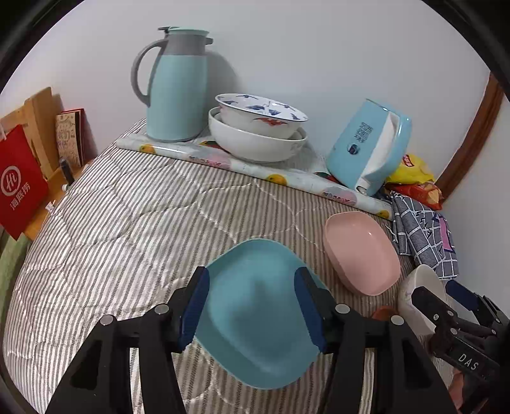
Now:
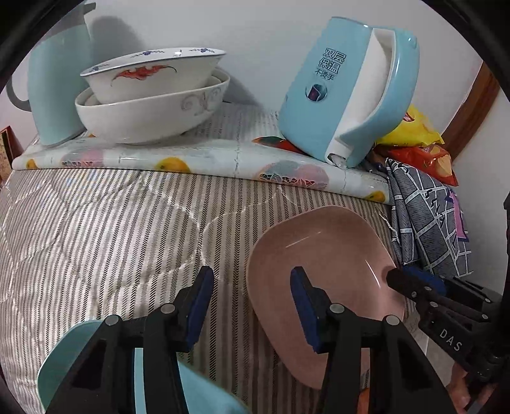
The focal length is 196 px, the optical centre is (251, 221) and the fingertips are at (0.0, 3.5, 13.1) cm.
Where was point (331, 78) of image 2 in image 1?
[363, 142]
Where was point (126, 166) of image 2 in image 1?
[246, 172]
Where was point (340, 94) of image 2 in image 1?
[367, 151]
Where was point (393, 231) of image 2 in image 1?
[394, 235]
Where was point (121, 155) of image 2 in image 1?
[245, 165]
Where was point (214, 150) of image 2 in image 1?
[299, 175]
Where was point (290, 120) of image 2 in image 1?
[336, 164]
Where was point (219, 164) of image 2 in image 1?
[303, 183]
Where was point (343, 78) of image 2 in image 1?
[369, 142]
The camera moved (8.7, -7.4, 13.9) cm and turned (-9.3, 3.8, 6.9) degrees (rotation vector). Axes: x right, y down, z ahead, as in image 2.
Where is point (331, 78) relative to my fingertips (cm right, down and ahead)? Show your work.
In image 1: (363, 142)
Lens distortion: too large to triangulate
Depth by eye ~ 15.8 cm
Right of the camera ~ 8.7 cm
Down from the camera ~ -15.5 cm
Offset = (right, down, depth) - fingertips = (8.7, -15.5, 15.8) - (0.0, 3.5, 13.1) = (8.7, -19.0, 2.7) cm
Between the fingers? no
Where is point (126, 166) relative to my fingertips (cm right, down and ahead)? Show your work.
In image 1: (246, 172)
Lens distortion: too large to triangulate
Depth by eye ~ 16.8 cm
Right of the camera ~ -13.1 cm
Down from the camera ~ -5.8 cm
Offset = (right, down, depth) - fingertips = (-13.1, -5.8, 16.8) - (0.0, 3.5, 13.1) = (-13.1, -9.3, 3.7) cm
Between the fingers? no
